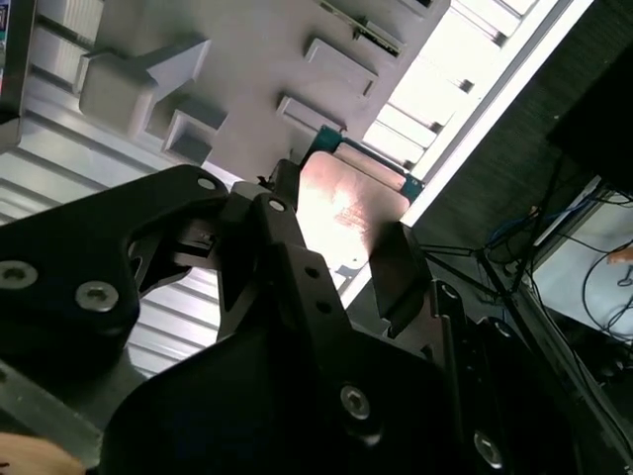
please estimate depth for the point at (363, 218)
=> Its depth is about 14.8 centimetres.
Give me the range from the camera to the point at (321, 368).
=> It's 6.5 centimetres away.
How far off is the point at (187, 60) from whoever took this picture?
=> Roughly 26.4 centimetres.
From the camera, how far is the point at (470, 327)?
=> 10.1 centimetres, roughly.
